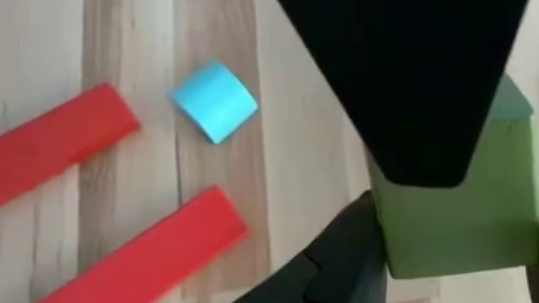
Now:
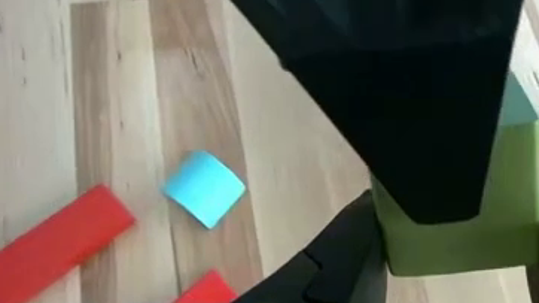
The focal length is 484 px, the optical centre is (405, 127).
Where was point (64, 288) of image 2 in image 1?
[62, 185]
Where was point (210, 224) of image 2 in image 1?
[217, 139]
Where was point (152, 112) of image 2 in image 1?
[166, 15]
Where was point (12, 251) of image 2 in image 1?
[10, 139]
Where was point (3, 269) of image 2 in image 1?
[0, 156]
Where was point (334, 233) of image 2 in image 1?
on the gripper
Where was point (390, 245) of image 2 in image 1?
on the gripper
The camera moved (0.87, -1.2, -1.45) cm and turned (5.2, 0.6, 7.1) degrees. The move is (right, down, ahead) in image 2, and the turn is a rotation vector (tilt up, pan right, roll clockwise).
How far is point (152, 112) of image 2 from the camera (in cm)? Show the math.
Match in image 1: (166, 15)
Lens distortion: small
Without the rotation = (166, 15) rotated by (-5.2, -0.6, -7.1) degrees = (154, 90)
Shift in y = 90 - 112 = -22 px
Pixels from centre = 90 - 127 = -37 px
Depth = (focal length · move down - pixels from centre · move ahead) / shift = (484 · (-1.2) - (-37) · (-1.45)) / (-22) = (-580.8 - 53.65) / (-22) = -634.45 / (-22) = 28.8 cm
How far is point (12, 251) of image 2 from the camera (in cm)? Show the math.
Match in image 1: (10, 139)
Lens distortion: too large to triangulate
Depth by eye ≈ 22.7 cm
